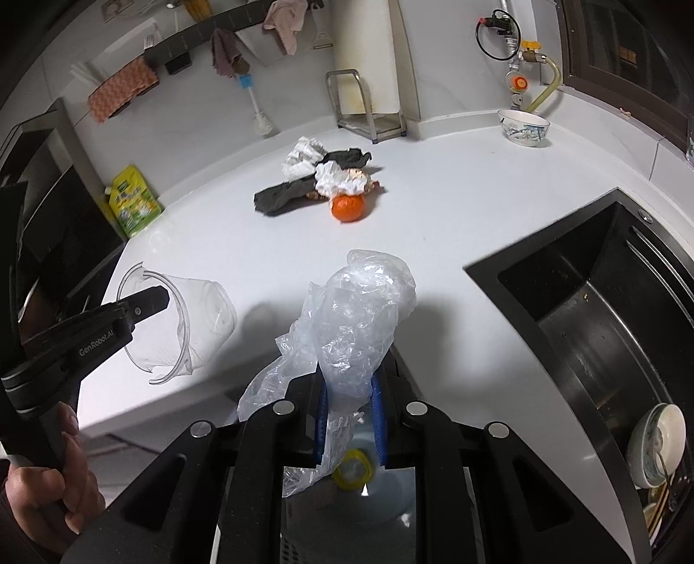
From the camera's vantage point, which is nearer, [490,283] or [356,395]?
[356,395]

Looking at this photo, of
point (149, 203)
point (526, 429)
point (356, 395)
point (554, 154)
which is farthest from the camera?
point (149, 203)

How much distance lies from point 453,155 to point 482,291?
30.9cm

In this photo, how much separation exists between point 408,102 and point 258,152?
398 millimetres

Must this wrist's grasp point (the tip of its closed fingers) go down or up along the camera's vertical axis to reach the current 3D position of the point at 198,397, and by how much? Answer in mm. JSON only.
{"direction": "down", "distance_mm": 74}

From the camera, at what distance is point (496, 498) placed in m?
0.044

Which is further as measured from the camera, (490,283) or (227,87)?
(227,87)

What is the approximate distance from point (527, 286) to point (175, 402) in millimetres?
387

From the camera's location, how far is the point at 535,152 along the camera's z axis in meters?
0.377

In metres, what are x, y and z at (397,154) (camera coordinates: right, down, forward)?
(0.088, -0.257, 0.434)

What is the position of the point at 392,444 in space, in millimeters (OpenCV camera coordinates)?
(12, 42, 66)

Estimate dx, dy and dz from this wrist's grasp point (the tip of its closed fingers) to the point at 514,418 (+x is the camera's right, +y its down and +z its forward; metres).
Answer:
(0.117, 0.051, 0.019)

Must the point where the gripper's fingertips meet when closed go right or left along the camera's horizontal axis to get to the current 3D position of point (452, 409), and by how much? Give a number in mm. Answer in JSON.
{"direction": "right", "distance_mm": 72}

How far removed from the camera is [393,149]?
1.478ft

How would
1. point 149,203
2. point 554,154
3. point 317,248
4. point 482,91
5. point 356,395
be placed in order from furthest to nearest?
point 149,203
point 482,91
point 554,154
point 317,248
point 356,395

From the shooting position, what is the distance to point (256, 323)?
25.4 centimetres

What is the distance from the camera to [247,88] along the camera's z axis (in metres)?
0.473

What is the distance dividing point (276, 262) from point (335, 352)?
0.225m

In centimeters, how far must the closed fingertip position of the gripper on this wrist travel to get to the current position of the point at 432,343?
9.8

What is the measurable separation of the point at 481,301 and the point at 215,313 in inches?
8.73

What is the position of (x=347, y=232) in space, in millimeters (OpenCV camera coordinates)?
(-1, -75, 312)

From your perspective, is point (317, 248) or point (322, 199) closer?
point (317, 248)

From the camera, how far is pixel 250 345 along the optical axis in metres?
0.239

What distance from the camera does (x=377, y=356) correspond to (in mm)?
102

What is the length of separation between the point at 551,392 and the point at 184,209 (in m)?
0.714

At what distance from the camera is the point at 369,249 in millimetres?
286

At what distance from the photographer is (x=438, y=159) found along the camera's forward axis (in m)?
0.395
